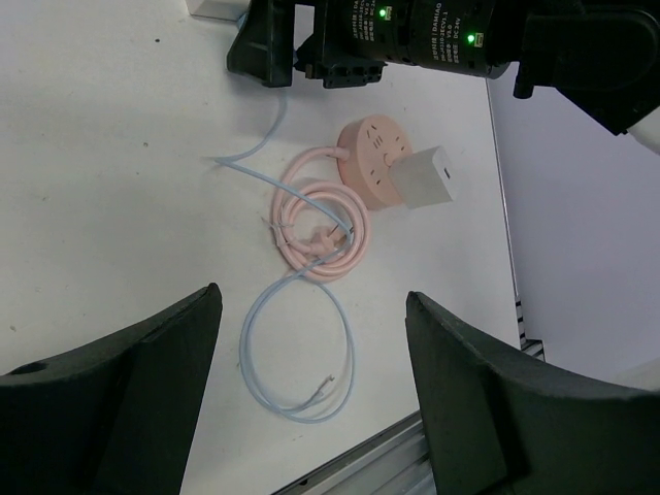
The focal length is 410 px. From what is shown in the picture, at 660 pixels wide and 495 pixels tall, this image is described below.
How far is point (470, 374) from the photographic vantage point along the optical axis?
8.2 centimetres

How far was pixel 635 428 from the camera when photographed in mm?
43

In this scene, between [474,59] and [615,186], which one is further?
[615,186]

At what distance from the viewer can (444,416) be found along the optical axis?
0.100m

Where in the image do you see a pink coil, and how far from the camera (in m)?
(320, 222), 0.396 m

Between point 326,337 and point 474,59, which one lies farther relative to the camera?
point 326,337

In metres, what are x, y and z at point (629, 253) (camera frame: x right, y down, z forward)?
(0.486, 0.005, 0.645)

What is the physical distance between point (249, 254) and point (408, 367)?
0.248 metres

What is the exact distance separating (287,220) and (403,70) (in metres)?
0.299

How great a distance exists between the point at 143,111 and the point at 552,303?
0.729 m

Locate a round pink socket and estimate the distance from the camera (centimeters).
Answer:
(380,160), 42.7 centimeters

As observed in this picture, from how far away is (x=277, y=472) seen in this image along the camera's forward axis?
0.334m

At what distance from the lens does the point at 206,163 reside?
1.044 ft

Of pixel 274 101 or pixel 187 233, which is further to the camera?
pixel 274 101

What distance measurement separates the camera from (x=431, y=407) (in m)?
0.113

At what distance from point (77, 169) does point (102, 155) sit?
0.019m

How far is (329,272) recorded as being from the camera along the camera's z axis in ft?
1.252

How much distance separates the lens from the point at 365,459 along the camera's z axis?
0.404m

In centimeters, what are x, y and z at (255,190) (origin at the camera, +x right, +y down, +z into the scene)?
(-6.3, -5.1, 34.7)
